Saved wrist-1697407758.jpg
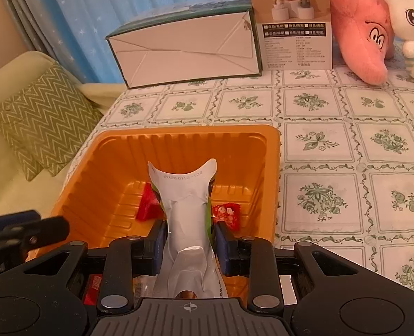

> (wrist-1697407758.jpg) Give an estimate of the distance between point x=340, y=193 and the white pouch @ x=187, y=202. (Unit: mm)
189
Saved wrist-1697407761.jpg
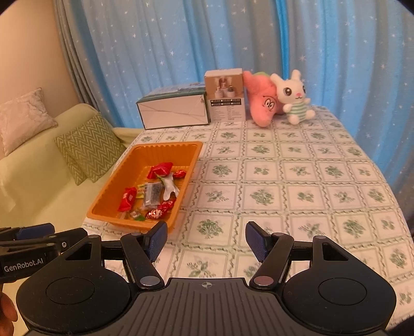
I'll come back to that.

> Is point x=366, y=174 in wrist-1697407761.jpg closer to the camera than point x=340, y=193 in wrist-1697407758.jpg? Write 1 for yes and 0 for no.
0
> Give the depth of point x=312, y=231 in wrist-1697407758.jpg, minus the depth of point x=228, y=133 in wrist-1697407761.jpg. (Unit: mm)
-403
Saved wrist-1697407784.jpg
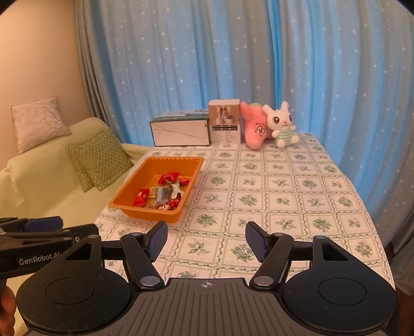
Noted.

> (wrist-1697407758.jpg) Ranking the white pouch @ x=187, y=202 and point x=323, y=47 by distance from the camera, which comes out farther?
point x=323, y=47
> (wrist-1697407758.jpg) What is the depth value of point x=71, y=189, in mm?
251
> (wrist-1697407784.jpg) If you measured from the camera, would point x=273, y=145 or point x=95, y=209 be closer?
point x=273, y=145
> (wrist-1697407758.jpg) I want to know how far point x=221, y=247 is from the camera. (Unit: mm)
107
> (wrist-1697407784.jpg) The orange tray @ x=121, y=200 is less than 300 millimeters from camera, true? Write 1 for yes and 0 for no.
0
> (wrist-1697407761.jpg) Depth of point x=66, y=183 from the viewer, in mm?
1144
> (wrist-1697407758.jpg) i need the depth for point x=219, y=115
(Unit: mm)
382
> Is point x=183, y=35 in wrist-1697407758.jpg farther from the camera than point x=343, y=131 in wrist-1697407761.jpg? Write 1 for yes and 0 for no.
0
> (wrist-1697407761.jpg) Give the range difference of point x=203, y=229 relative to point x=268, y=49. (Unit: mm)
-265
